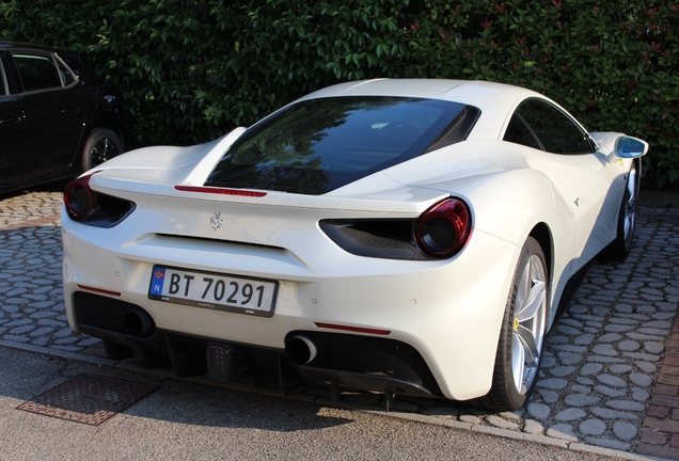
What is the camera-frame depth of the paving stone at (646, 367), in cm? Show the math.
Edge pixels: (634, 363), (656, 367)
Physical size across the view ≈ 11.1 cm
Size in the image = sqrt((656 - 634)^2 + (367 - 363)^2) = 22 px
Focal length ≈ 790 px
Distance = focal length * physical size / size in the image = 790 * 11.1 / 22 = 398.6 cm
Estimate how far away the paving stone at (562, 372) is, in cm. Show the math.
Edge pixels: (549, 373), (575, 369)
Physical size across the view ≈ 13.1 cm
Size in the image = sqrt((575 - 549)^2 + (373 - 369)^2) = 26 px
Distance = focal length * physical size / size in the image = 790 * 13.1 / 26 = 398.0 cm
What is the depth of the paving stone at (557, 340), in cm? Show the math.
Edge pixels: (547, 339), (568, 339)
Physical size across the view ≈ 11.6 cm
Size in the image = 568 - 547 = 21 px
Distance = focal length * physical size / size in the image = 790 * 11.6 / 21 = 436.4 cm
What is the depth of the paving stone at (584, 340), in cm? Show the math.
Edge pixels: (573, 341), (594, 338)
Physical size across the view ≈ 11.5 cm
Size in the image = sqrt((594 - 573)^2 + (341 - 338)^2) = 21 px
Distance = focal length * physical size / size in the image = 790 * 11.5 / 21 = 432.6 cm
